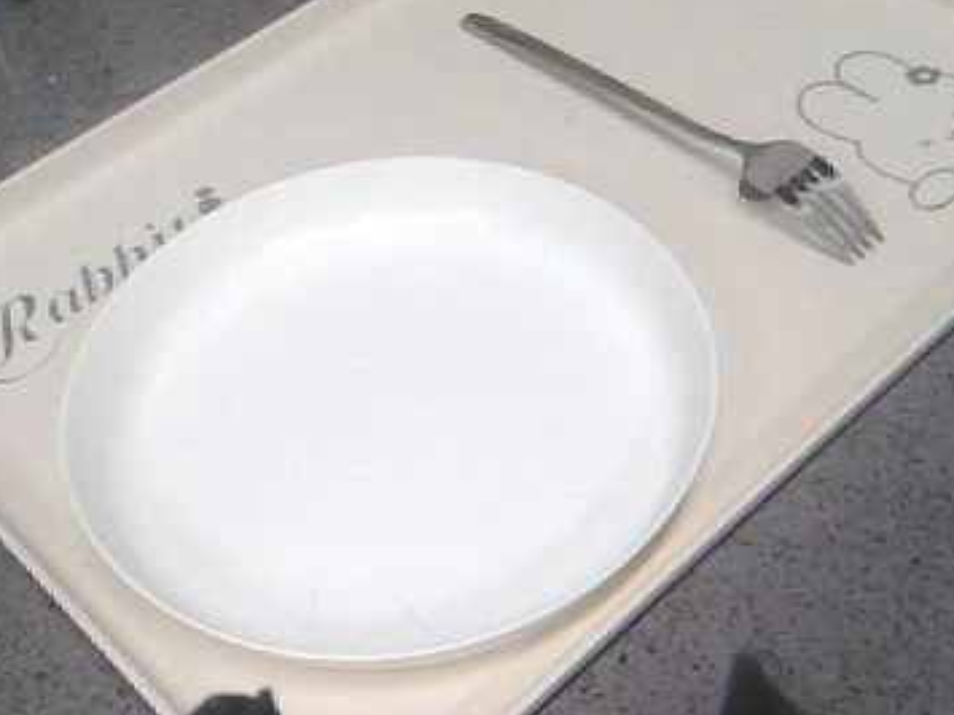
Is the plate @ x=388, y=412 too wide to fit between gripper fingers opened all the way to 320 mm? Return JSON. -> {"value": false}
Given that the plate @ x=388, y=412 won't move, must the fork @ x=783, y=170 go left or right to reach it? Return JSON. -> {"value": "left"}
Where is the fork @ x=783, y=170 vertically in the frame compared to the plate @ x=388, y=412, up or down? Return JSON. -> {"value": "up"}
